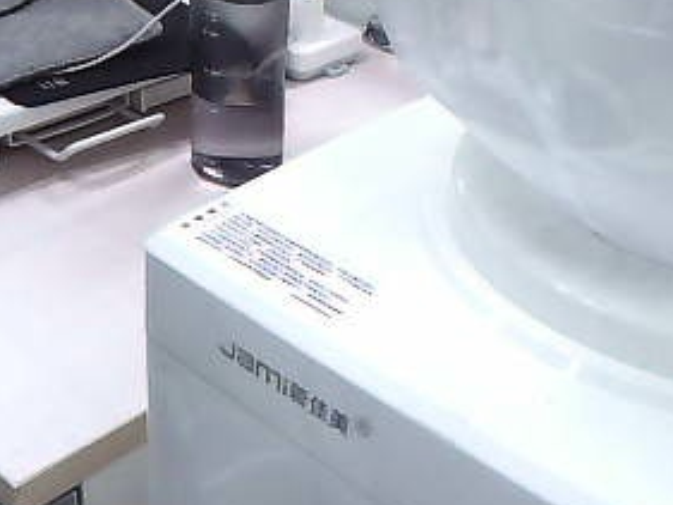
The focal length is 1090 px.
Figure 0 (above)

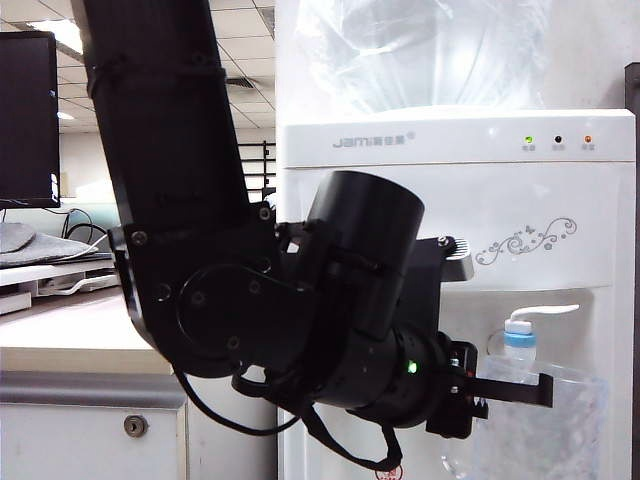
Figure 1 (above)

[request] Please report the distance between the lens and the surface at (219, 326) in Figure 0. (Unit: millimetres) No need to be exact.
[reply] 379
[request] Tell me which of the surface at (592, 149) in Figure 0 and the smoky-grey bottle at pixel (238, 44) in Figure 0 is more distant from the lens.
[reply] smoky-grey bottle at pixel (238, 44) in Figure 0
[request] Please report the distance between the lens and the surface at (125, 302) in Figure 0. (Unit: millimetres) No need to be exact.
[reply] 703
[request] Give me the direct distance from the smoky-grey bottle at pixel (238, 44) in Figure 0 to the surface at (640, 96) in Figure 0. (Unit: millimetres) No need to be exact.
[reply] 531
